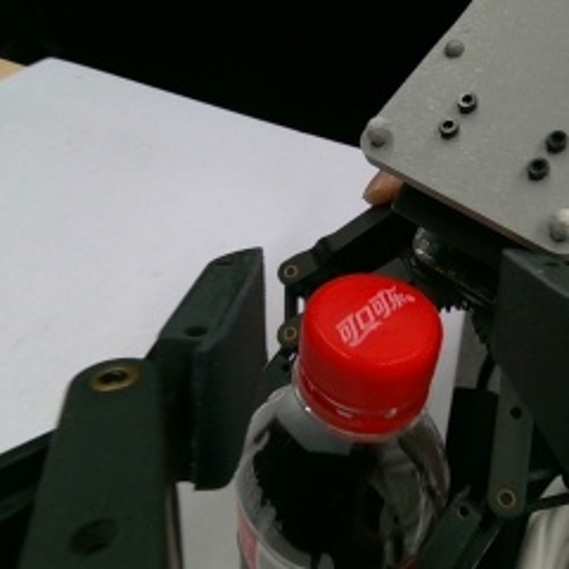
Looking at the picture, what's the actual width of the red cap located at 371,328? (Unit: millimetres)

28 millimetres.

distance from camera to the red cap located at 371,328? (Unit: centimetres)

10.9 centimetres.

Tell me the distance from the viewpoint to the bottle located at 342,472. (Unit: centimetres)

12.3 centimetres.

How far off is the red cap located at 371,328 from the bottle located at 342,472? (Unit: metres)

0.039 metres.

